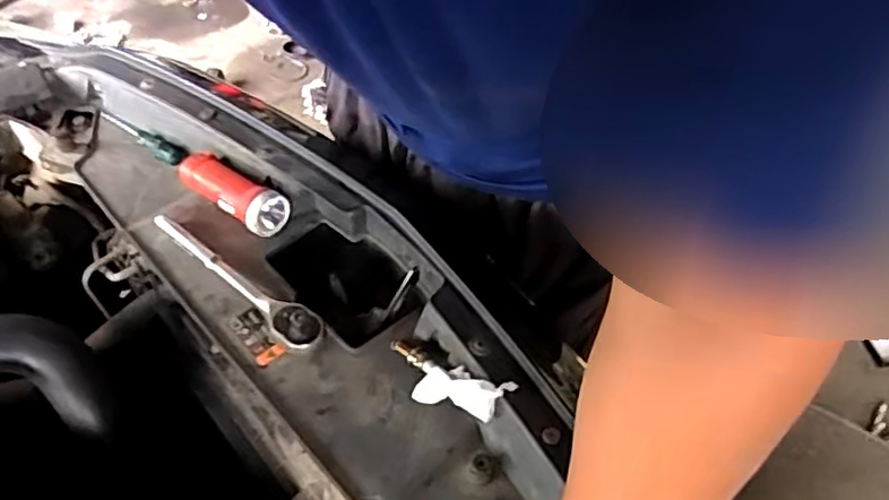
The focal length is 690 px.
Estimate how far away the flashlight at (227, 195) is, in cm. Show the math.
Opposite edges: (186, 157), (284, 226)
True size parallel to the image plane ≈ 11.9 cm
Size in the image = sqrt((284 - 186)^2 + (226 - 157)^2) = 120 px
Distance = focal length * true size / size in the image = 690 * 11.9 / 120 = 68.4 cm
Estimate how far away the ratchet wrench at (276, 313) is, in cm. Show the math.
Opposite edges: (154, 222), (323, 335)
True size parallel to the image plane ≈ 18.1 cm
Size in the image = sqrt((323 - 154)^2 + (335 - 222)^2) = 203 px
Distance = focal length * true size / size in the image = 690 * 18.1 / 203 = 61.5 cm
